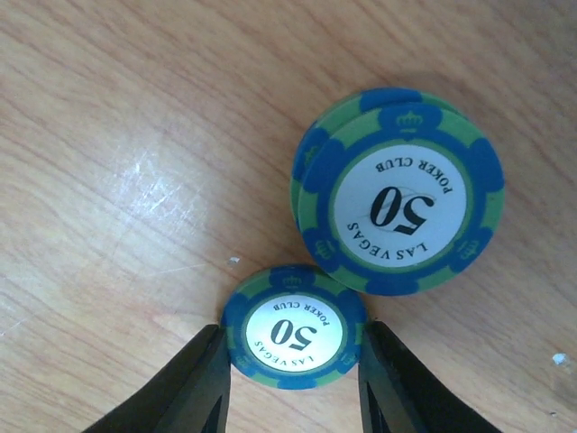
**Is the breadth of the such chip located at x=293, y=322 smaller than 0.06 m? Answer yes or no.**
yes

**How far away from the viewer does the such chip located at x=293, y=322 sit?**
From the viewpoint of this photo, the such chip located at x=293, y=322 is 8.6 cm away.

